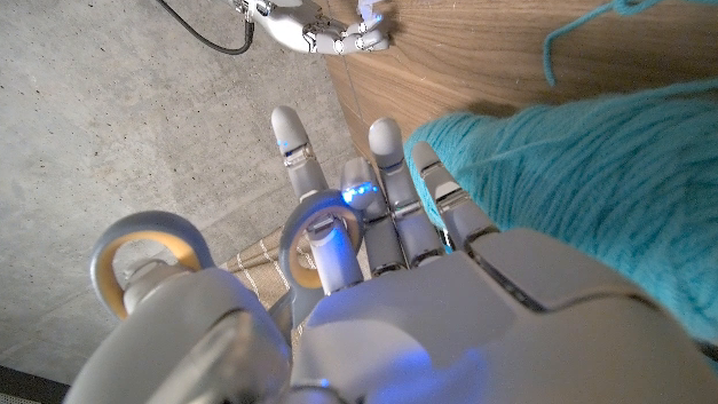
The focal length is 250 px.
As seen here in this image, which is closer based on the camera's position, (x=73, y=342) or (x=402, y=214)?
(x=402, y=214)

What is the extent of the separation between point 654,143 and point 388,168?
101 mm

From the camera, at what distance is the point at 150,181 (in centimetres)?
81.0

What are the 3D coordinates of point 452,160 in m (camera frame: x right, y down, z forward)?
(0.076, -0.031, 0.209)

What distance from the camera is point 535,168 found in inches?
5.24

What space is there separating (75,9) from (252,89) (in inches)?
15.54

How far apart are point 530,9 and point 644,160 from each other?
14.2 centimetres

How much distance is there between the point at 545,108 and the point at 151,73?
0.895 m

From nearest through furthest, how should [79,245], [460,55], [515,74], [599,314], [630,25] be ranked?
1. [599,314]
2. [630,25]
3. [515,74]
4. [460,55]
5. [79,245]

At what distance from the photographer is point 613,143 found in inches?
4.36

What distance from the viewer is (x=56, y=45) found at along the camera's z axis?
0.594 metres

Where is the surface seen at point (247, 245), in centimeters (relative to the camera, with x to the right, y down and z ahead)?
(-47.3, 17.0, 106.7)

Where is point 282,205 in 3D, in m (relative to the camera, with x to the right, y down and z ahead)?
(-0.314, 0.013, 1.030)

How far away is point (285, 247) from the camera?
0.104 m

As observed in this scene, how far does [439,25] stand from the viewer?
0.278 metres

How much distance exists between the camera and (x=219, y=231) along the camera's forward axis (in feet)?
3.241

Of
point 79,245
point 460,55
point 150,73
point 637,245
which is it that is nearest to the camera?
point 637,245

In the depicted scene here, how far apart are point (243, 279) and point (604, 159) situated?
102.4cm

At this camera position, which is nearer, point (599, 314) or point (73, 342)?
point (599, 314)

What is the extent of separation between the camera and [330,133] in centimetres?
95.3

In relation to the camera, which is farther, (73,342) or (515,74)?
(73,342)

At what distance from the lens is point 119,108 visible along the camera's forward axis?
0.693 m

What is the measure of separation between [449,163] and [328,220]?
0.148 m
